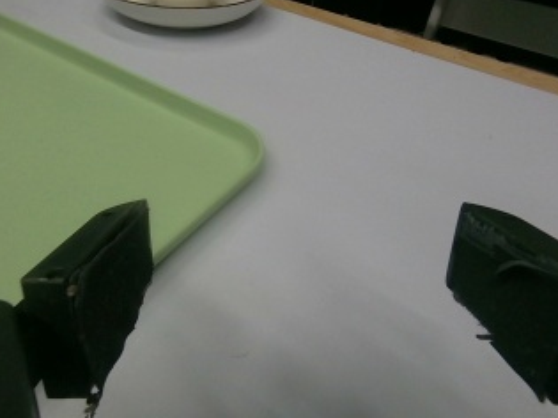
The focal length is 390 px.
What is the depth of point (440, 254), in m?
0.20
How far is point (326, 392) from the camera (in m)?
0.15
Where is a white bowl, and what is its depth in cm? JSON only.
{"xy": [169, 15], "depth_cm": 34.7}
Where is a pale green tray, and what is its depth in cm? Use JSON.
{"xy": [36, 139], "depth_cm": 24.4}
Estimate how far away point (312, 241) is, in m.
0.20
